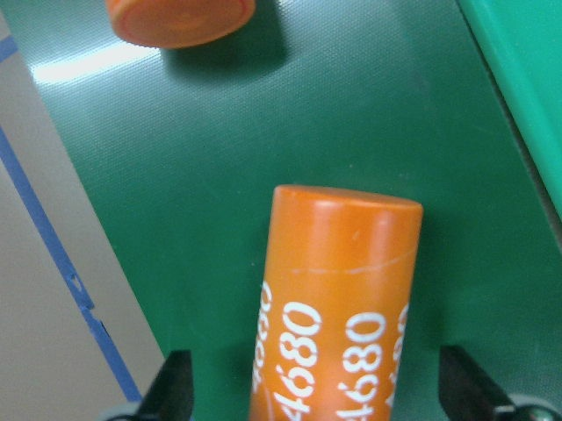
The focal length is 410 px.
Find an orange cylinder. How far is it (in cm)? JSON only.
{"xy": [342, 246], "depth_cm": 11.3}
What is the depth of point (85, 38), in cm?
15.4
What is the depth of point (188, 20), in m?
0.13
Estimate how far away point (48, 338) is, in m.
0.25
